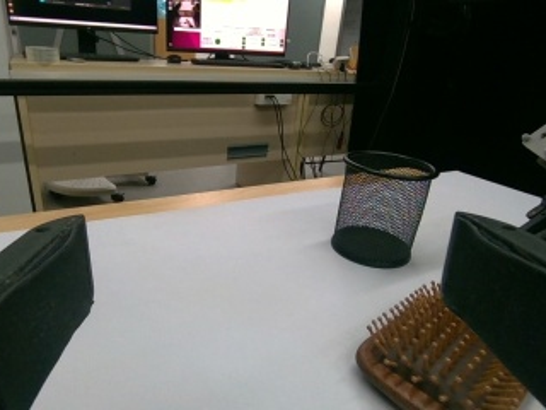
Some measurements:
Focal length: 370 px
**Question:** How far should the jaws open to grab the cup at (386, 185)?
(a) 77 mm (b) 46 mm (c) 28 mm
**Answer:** a

